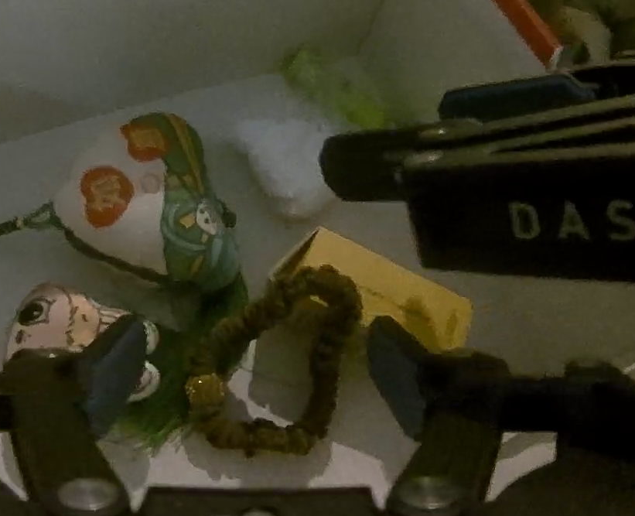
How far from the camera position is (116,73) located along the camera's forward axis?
225mm

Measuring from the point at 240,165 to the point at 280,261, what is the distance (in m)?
0.048

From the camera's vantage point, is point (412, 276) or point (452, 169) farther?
point (412, 276)

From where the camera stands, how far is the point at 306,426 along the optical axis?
0.204 meters

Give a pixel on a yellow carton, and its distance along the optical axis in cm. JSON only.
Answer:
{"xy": [380, 283], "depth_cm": 21.4}

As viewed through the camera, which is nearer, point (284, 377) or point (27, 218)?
point (27, 218)

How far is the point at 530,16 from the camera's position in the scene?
7.69 inches

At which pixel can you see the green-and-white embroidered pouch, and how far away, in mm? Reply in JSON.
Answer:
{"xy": [158, 200], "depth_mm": 192}

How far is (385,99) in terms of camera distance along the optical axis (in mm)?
293

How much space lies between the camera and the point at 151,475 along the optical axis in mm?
193

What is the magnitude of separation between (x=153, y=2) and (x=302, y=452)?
0.177 m

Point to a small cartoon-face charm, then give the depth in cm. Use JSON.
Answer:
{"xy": [58, 320], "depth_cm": 17.8}

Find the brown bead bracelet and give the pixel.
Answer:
(298, 363)

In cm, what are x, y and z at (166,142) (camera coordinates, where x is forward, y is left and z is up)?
(20.7, 5.6, 4.2)

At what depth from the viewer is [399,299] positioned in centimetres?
21.4

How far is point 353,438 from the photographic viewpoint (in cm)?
22.0

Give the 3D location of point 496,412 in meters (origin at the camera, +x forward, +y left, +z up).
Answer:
(0.088, -0.029, -0.025)

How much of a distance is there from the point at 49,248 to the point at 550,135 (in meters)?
0.193

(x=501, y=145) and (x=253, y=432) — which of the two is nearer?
(x=501, y=145)

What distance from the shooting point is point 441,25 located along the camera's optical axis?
0.776ft

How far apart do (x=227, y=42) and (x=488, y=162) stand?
187mm
